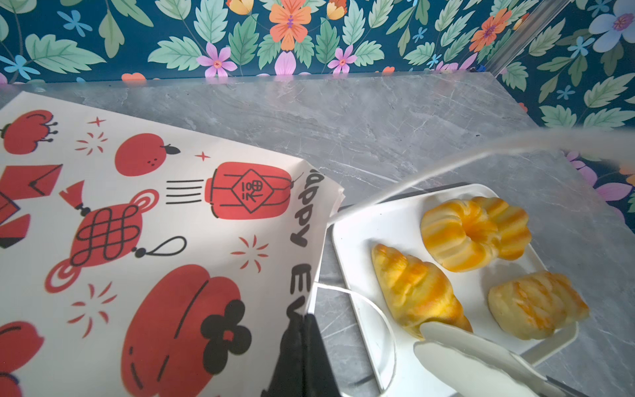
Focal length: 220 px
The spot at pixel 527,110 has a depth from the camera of fifty-eight centimetres.
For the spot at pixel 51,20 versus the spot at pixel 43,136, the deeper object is the spot at pixel 51,20.
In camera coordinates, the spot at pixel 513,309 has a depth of twenty-five centimetres.
